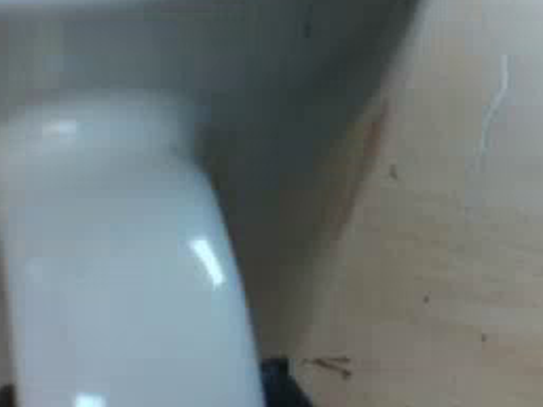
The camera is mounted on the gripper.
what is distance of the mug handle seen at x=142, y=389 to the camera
I'd estimate 8.1 centimetres.
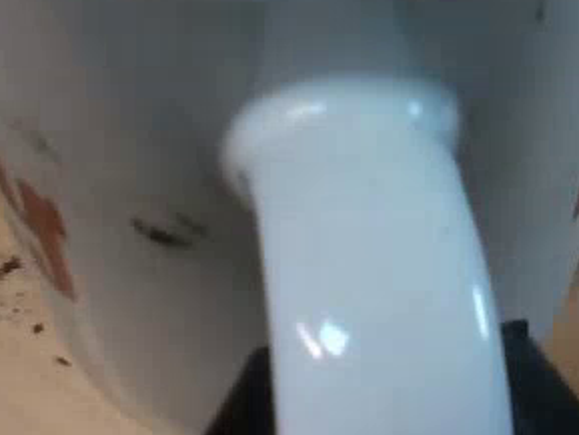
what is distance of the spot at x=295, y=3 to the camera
I'd estimate 9.2 centimetres.
